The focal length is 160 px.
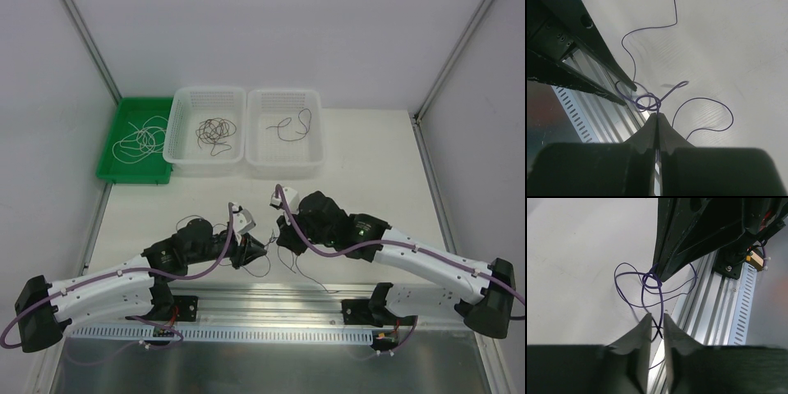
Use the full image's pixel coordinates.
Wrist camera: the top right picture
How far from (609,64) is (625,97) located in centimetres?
19.9

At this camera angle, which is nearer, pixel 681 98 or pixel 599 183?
pixel 599 183

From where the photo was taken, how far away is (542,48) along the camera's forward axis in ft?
0.31

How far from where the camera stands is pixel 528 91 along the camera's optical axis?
383mm

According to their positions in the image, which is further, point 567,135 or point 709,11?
point 567,135

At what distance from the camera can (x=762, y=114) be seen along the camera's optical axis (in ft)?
0.91

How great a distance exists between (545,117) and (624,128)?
0.664 ft

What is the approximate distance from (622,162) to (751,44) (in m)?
0.32

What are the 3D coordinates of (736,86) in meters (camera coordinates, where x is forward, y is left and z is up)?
(0.287, -0.142, 0.024)

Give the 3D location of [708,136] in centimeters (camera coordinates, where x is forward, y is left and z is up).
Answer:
(29.9, -9.5, -6.9)

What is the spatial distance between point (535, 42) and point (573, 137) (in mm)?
315

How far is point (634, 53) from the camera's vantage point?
0.33m

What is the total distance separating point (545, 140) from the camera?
0.37 meters

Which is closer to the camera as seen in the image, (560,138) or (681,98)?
(681,98)

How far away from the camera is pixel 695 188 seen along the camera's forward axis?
0.093 ft

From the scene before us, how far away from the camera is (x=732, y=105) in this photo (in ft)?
0.95

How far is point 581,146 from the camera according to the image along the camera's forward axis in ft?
0.11

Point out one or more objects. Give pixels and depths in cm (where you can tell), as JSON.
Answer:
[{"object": "thin purple cable", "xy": [706, 98]}, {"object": "small knot", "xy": [648, 102], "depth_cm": 32.2}]
